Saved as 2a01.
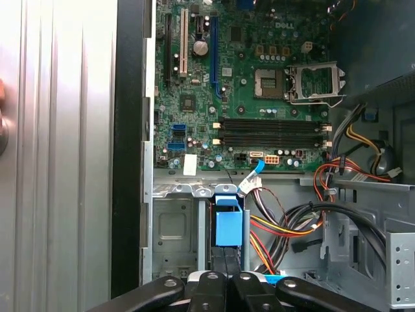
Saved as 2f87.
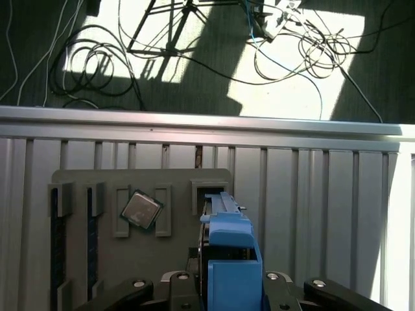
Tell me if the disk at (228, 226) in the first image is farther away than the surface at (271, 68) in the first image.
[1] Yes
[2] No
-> 2
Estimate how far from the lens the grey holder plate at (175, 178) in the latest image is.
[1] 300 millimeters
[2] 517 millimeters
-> 1
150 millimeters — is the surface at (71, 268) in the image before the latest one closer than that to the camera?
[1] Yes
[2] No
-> 2
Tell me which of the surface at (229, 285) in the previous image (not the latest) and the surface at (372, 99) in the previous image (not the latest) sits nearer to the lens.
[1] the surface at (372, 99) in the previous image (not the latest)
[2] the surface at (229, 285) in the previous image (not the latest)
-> 2
